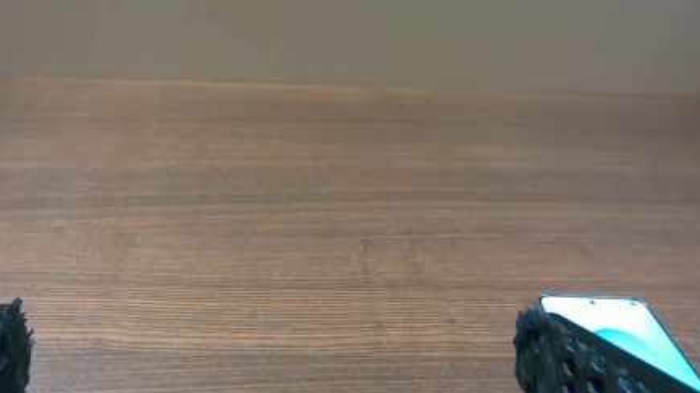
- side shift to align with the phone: right by 20.7 centimetres
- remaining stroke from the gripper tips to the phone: 17.2 centimetres
